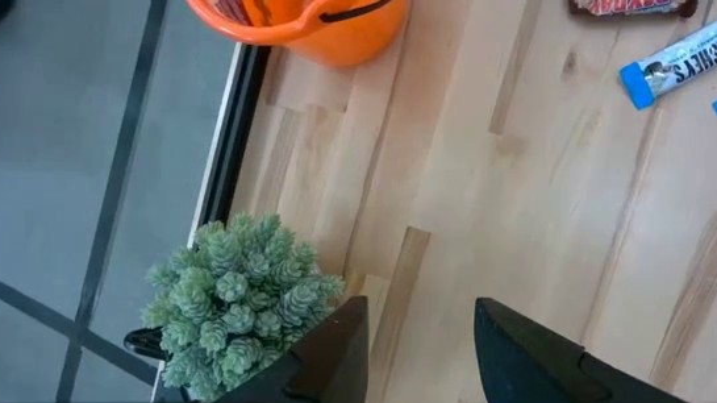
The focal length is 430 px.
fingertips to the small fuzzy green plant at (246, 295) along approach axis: 169 mm
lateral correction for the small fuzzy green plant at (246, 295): Left
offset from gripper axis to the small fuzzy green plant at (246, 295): 106 mm to the left, 81 mm down
